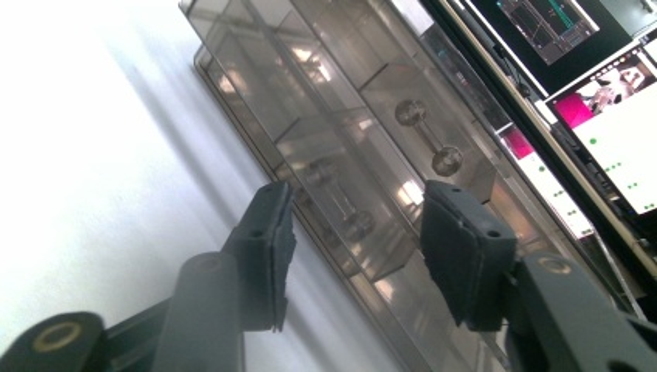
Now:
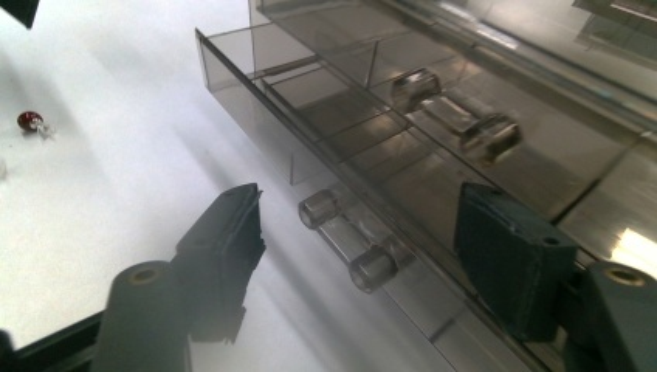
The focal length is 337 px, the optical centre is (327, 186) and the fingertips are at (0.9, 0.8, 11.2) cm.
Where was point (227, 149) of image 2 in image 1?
[159, 77]
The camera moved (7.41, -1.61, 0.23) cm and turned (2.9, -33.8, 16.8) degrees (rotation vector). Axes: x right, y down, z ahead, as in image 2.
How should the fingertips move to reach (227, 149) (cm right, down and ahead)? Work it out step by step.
Match in image 1: (159, 77)
Lens distortion: small
Corrected for the turn = (159, 77) rotated by (-2.9, 33.8, -16.8) degrees = (350, 126)
Disparity in x = 350 - 227 = 123 px
Pixels from centre = 350 - 327 = 23 px
Depth = (focal length * move right - pixels from centre * move ahead) / disparity = (337 * 7.41 - 23 * 0.23) / 123 = (2497.17 - 5.29) / 123 = 2491.88 / 123 = 20.3 cm
Right of the camera = (x - centre x) * depth / focal length = (227 - 327) * 20.3 / 337 = -6.0 cm
Down from the camera = (y - centre y) * depth / focal length = (149 - 186) * 20.3 / 337 = -2.2 cm
Offset = (right, down, depth) - fingertips = (-6.0, -2.2, 20.3) - (0.9, 0.8, 11.2) = (-6.9, -3.0, 9.1) cm
Would the fingertips close on that exact spot? no
